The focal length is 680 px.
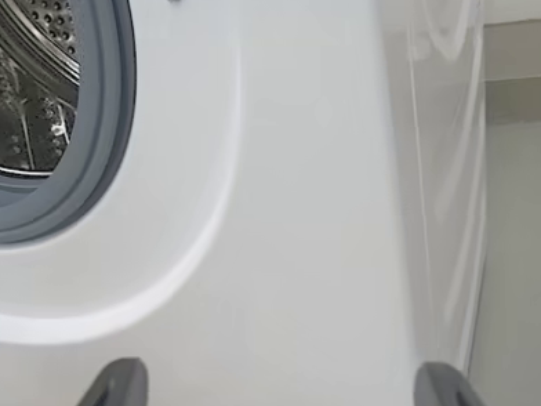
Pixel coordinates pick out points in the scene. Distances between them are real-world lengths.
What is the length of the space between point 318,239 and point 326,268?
19mm

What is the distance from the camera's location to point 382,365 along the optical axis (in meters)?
0.39

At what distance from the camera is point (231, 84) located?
33.3cm

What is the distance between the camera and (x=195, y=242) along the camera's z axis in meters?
0.39

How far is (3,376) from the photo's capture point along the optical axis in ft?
1.71

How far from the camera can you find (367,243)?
1.131ft

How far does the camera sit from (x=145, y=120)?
0.37 metres

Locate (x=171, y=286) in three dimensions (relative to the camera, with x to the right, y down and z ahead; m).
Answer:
(-0.059, 0.051, 0.409)

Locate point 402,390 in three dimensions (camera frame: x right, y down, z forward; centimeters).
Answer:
(7.8, 11.0, 39.5)

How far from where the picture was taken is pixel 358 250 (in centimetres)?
35.0

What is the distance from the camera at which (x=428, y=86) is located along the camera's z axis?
1.241 ft

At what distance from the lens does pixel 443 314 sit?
446 millimetres

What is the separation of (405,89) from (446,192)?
146 mm

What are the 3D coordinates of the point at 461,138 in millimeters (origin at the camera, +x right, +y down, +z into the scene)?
(143, -46, 520)
